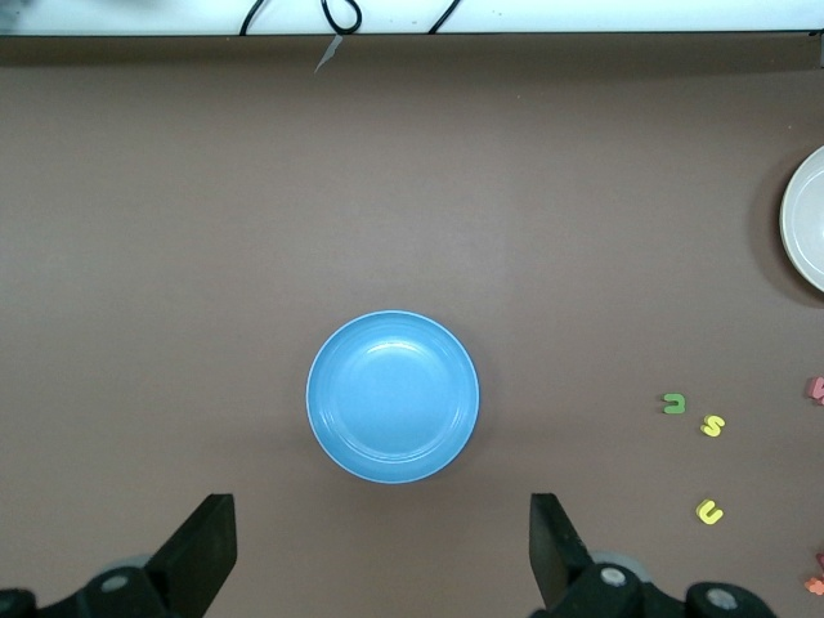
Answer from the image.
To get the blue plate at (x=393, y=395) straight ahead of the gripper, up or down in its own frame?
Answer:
down
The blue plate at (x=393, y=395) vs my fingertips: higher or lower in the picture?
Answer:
higher
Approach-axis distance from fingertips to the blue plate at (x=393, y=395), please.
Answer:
roughly 41.7 cm
